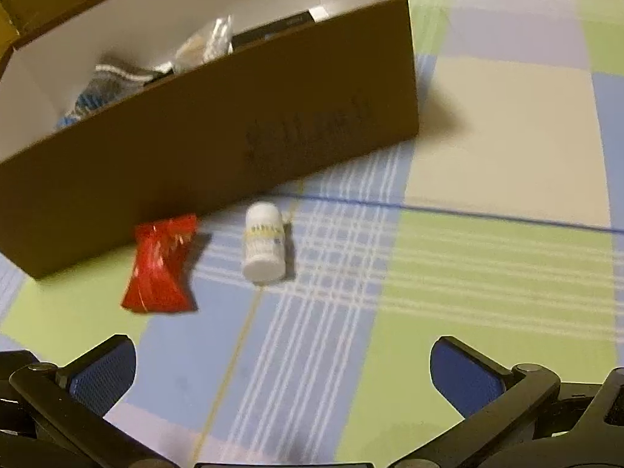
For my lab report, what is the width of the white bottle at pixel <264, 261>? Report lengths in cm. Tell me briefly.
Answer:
Approximately 2.6 cm.
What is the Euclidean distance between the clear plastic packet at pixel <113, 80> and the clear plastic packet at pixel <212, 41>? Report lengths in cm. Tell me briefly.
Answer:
About 13.5 cm apart.
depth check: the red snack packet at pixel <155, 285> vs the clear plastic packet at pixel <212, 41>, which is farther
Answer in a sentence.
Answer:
The farther one is the clear plastic packet.
